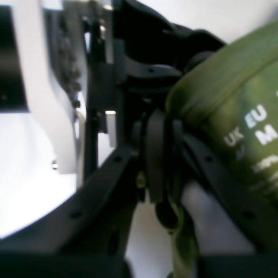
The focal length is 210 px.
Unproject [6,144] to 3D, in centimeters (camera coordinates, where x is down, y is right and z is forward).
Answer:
(0.6, -15.8, 27.4)

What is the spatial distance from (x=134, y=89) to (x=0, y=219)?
0.242m

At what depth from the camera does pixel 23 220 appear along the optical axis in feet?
0.816

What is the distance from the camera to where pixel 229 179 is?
0.228 feet

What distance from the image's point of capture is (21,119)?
0.266 m

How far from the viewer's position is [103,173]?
3.02 inches

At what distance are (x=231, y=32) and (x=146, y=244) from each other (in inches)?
7.82

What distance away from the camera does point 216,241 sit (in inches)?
2.60

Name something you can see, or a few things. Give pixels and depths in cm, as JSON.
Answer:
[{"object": "small white printed size label", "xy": [271, 127], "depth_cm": 8.8}]

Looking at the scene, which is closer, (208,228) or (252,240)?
(252,240)

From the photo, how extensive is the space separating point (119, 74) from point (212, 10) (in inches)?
4.91

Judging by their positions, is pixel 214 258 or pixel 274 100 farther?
pixel 274 100

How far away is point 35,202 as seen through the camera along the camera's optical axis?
243 mm

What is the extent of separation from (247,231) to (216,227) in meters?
0.017

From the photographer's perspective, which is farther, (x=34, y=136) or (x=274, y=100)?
(x=34, y=136)

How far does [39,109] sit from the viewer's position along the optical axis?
0.335 feet

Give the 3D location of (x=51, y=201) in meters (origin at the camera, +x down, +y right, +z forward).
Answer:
(0.066, -0.090, 0.233)

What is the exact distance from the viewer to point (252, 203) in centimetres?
5.9
